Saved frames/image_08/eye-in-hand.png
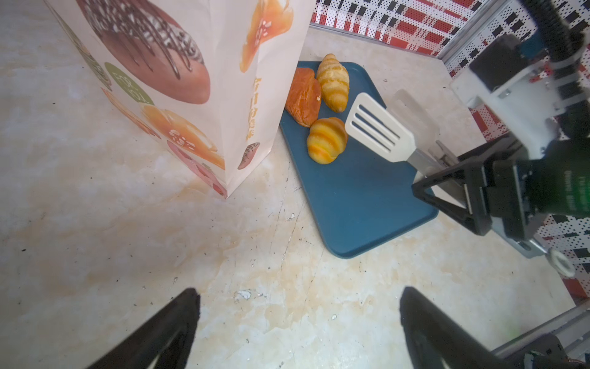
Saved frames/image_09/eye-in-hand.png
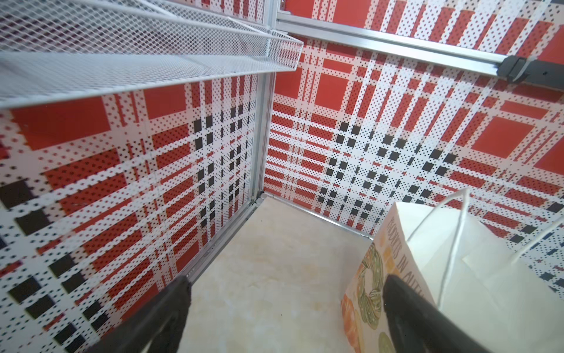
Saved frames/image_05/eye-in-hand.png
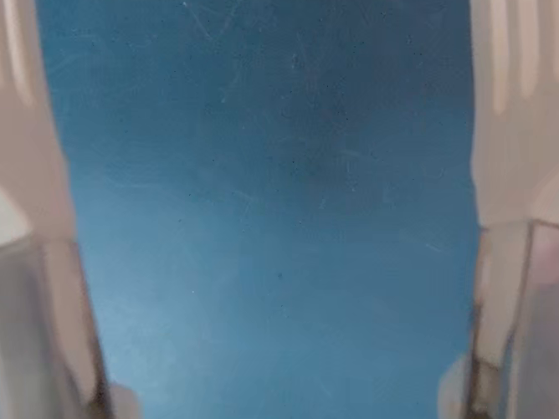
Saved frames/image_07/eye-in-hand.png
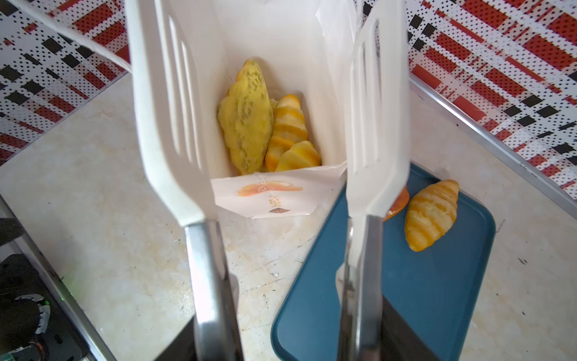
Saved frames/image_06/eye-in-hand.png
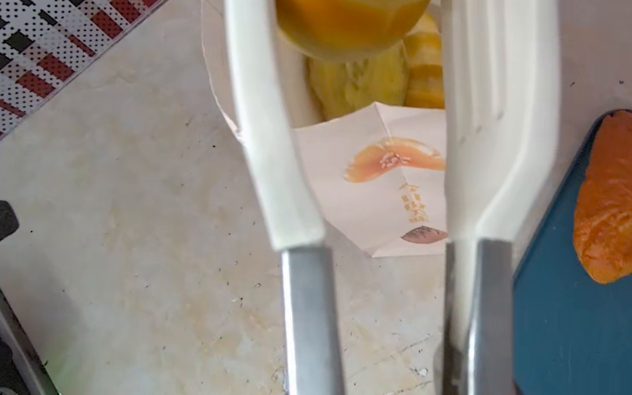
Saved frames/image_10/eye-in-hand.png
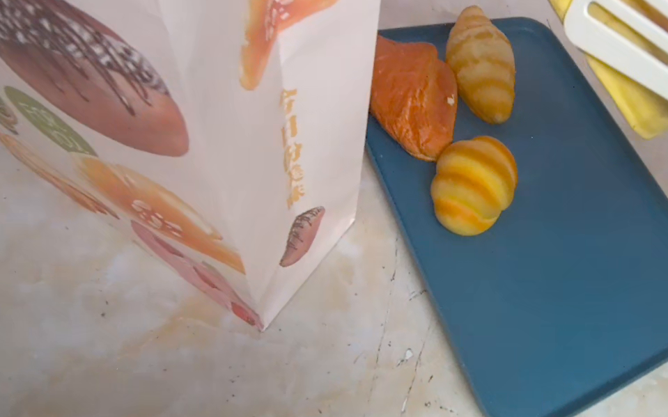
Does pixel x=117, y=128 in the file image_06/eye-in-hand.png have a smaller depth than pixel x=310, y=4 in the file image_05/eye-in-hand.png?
no
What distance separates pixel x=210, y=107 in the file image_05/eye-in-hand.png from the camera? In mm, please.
156 millimetres
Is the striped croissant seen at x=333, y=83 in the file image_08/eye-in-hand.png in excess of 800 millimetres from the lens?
no
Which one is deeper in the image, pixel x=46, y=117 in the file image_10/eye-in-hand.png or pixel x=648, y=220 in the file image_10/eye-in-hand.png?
pixel x=648, y=220 in the file image_10/eye-in-hand.png
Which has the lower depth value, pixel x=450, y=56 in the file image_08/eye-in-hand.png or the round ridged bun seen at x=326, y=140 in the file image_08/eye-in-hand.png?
the round ridged bun seen at x=326, y=140 in the file image_08/eye-in-hand.png
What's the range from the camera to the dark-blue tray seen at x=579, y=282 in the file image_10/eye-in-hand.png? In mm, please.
361 millimetres
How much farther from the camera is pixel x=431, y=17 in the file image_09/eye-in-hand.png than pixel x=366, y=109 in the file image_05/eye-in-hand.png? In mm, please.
207 millimetres
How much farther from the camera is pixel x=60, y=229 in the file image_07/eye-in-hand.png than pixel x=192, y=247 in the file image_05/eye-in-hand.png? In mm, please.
195 millimetres
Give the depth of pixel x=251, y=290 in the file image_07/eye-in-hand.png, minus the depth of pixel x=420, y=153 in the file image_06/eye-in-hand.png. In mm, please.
151 millimetres
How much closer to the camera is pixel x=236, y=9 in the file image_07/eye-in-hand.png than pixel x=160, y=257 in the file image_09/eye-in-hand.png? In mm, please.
164 millimetres
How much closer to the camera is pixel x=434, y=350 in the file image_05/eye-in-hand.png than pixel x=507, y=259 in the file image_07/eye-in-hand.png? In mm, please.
169 millimetres
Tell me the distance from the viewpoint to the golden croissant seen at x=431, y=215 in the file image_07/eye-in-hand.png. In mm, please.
329 millimetres
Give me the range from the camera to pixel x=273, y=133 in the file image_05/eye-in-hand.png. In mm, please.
161 millimetres
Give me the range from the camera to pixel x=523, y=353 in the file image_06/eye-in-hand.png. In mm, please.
347 millimetres
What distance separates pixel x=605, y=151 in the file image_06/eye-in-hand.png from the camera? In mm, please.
334 millimetres
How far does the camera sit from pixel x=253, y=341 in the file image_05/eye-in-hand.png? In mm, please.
179 millimetres
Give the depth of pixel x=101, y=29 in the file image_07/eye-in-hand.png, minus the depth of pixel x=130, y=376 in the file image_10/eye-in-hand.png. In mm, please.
83 millimetres
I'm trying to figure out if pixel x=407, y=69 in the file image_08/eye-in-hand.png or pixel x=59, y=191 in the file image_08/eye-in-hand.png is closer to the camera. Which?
pixel x=59, y=191 in the file image_08/eye-in-hand.png
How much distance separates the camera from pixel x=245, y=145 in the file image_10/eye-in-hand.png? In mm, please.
197 millimetres
